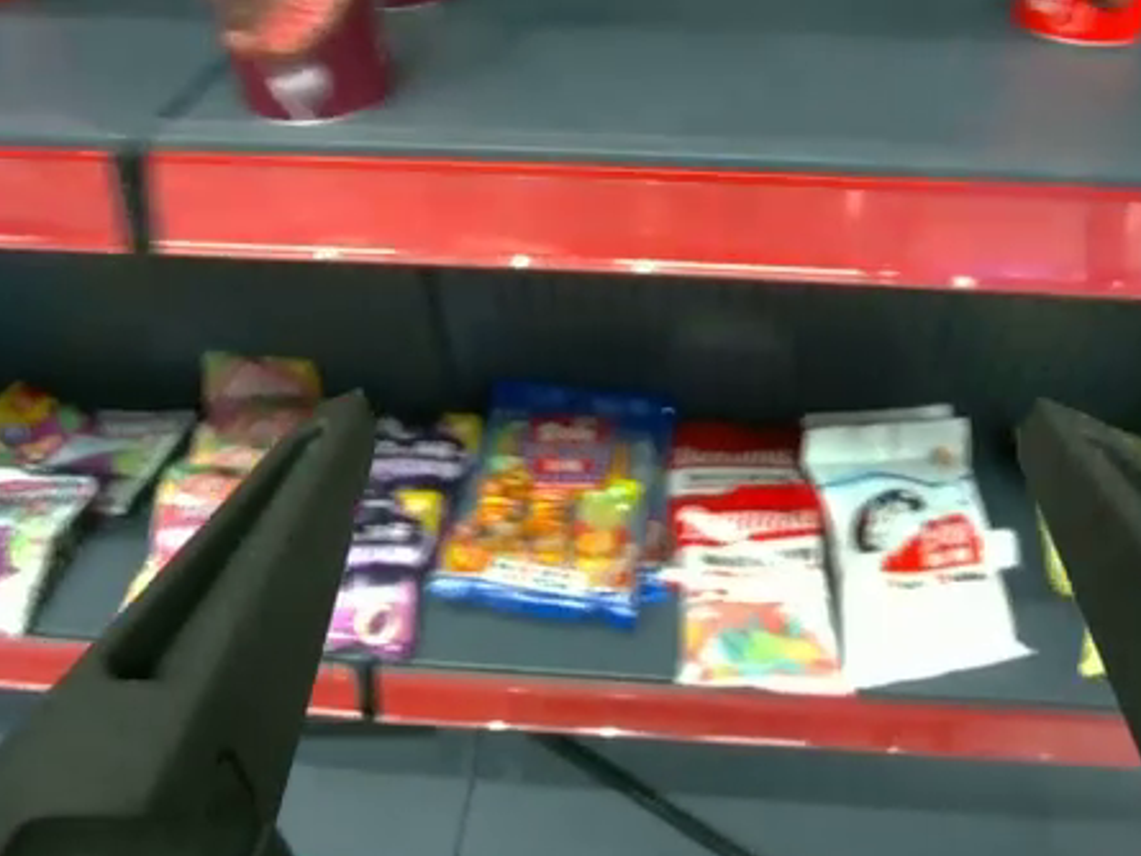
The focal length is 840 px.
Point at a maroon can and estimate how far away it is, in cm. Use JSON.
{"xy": [296, 29], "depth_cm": 31.6}
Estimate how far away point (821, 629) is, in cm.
62.9
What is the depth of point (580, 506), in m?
0.69
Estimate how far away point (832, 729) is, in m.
0.62
